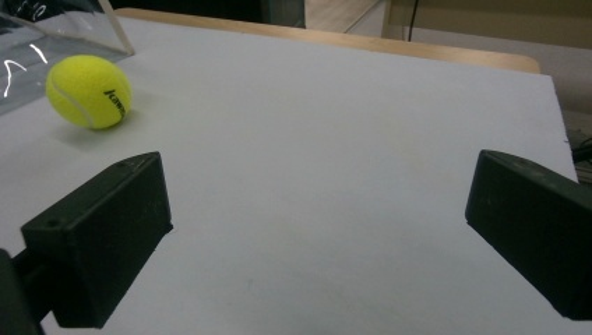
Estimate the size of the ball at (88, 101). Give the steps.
Actual size ≈ 6.5 cm
Endpoints: (88, 55), (88, 127)
Size in the image = 127 - 55 = 72 px
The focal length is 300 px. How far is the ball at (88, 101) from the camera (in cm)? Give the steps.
Distance = focal length * actual size / size in the image = 300 * 6.5 / 72 = 27.1 cm
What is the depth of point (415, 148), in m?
0.252
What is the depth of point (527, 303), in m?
0.157
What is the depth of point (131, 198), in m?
0.073
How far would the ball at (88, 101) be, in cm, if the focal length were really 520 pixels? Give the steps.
Distance = focal length * actual size / size in the image = 520 * 6.5 / 72 = 46.9 cm
